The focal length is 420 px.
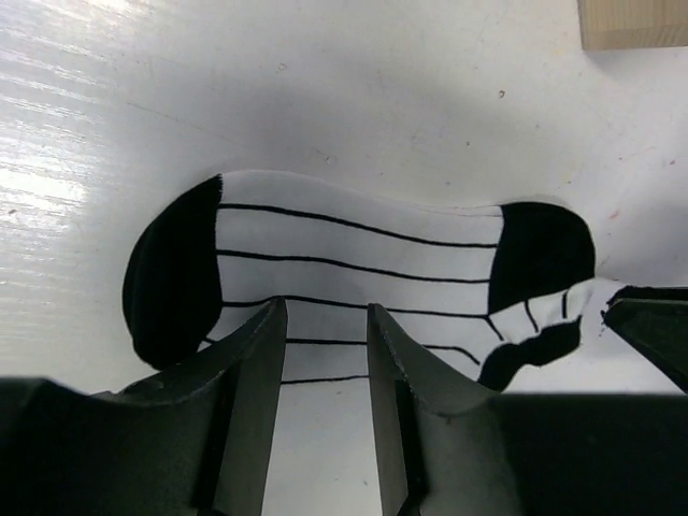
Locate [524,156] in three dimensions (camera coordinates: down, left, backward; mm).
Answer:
(-45, -79, -181)

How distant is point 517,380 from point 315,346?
13.4 centimetres

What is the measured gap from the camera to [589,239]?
20.5 cm

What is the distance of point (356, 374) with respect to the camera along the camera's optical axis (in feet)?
0.635

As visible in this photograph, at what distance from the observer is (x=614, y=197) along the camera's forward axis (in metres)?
0.213

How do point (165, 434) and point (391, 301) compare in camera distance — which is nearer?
point (165, 434)

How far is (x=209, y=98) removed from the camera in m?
0.128

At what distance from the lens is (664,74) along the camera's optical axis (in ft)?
0.632

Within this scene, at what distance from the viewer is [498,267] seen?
18.8cm

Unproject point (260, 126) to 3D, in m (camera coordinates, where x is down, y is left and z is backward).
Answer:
(-0.044, 0.027, -0.137)

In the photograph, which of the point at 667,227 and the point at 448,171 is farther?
the point at 667,227

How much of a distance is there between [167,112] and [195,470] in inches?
4.06

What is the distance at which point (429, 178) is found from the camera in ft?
0.552

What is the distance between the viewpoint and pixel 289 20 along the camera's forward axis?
128 millimetres

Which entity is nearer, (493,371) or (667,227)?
(493,371)

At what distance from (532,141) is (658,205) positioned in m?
0.106

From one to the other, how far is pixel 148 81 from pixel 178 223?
0.043 m

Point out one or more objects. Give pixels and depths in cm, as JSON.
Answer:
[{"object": "striped sock", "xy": [354, 269], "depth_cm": 16.9}]
